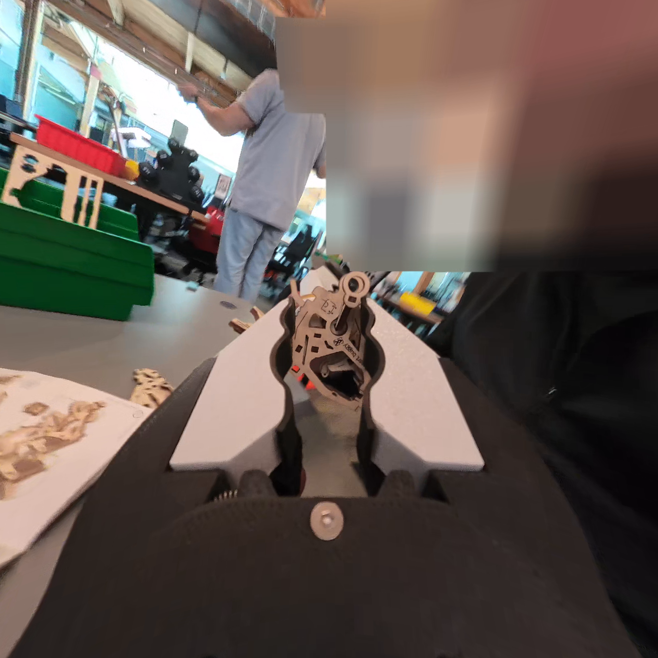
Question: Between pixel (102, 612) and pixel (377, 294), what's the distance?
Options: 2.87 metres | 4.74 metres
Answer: 2.87 metres

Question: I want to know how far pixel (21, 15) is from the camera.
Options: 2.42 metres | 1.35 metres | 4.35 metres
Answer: 4.35 metres

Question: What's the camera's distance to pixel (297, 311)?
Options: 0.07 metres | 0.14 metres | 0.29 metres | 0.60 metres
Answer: 0.14 metres

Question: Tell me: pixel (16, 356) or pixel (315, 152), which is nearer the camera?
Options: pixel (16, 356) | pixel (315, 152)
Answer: pixel (16, 356)

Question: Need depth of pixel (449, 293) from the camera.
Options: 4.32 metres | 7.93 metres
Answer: 4.32 metres

